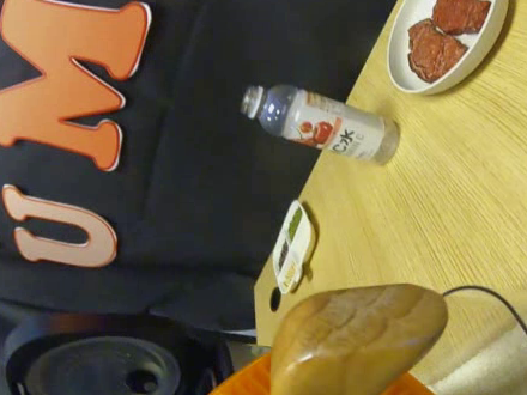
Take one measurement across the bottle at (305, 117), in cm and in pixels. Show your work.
Actual size: about 19.1 cm
Endpoints: (243, 98), (395, 145)
Size in the image = sqrt((395 - 243)^2 + (145 - 98)^2) = 159 px
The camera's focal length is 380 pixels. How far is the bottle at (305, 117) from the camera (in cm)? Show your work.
Depth = focal length * actual size / size in the image = 380 * 19.1 / 159 = 45.6 cm
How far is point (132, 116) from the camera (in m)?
0.67
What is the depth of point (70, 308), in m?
0.97
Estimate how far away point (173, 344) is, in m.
0.37
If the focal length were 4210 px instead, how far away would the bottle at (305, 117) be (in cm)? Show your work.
Depth = focal length * actual size / size in the image = 4210 * 19.1 / 159 = 505.7 cm
